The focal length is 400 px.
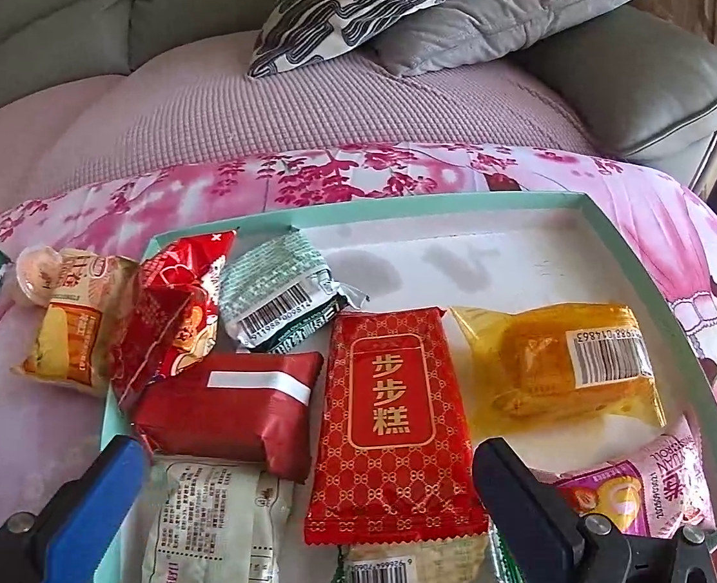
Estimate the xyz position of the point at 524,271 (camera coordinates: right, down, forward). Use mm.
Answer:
(104, -14, 233)

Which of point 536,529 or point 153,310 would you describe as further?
point 153,310

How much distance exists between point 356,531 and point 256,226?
17.2 cm

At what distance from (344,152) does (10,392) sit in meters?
0.306

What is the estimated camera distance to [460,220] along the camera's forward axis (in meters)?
0.246

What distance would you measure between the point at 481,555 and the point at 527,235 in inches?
8.08

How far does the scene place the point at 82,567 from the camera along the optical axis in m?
0.054

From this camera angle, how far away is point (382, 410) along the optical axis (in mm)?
148

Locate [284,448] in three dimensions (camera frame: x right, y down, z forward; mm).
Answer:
(-28, 61, 143)

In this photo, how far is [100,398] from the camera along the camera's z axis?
0.172m

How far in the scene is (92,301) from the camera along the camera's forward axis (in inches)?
6.82

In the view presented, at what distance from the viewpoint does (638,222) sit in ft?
0.903

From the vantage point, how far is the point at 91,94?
2.005 ft

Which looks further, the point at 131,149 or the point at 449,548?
the point at 131,149

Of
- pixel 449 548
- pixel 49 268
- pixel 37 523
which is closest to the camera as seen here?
pixel 37 523

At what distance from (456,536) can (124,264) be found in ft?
0.706

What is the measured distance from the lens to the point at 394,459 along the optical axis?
129 millimetres
